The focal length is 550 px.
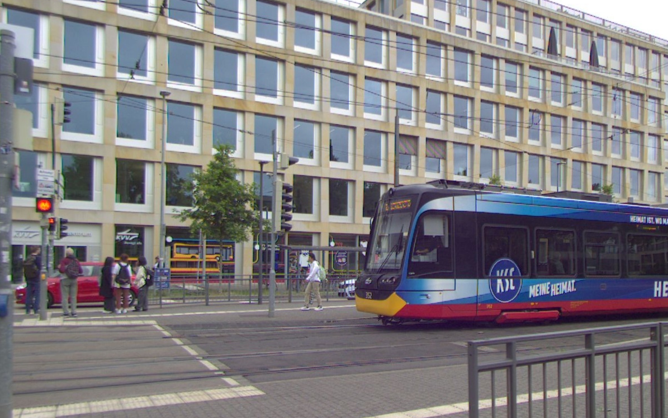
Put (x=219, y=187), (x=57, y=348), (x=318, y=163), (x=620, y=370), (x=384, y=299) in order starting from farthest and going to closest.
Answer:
(x=318, y=163) > (x=219, y=187) > (x=384, y=299) > (x=57, y=348) > (x=620, y=370)

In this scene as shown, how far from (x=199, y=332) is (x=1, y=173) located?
25.2 meters

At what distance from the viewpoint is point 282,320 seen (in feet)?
45.8

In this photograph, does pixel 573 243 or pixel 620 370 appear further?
pixel 573 243

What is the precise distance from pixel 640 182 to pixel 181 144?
44496 mm

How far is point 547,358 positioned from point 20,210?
30.7 metres

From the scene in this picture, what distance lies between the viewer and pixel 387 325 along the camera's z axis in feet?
42.7

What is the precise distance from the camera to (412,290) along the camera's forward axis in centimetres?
1241

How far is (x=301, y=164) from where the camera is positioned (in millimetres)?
38379

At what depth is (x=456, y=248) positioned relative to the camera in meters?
12.9

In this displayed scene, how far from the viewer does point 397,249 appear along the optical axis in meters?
13.6

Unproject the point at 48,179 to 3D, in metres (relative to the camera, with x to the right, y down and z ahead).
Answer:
(-7.31, -0.68, 14.93)

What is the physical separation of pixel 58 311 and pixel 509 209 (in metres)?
12.1

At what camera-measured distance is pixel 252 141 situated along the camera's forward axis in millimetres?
37099

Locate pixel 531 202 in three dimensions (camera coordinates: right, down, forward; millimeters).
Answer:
(5105, -169, 13880)

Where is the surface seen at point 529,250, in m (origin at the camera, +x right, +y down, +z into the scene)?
(5.03, 1.01, 13.74)

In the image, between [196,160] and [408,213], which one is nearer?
[408,213]

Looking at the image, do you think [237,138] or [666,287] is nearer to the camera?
[666,287]

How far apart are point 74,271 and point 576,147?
46.5m

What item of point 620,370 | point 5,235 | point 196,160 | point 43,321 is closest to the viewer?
point 620,370

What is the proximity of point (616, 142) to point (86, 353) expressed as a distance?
5496 centimetres

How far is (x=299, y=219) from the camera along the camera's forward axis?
125ft

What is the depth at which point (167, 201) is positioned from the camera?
3484 centimetres
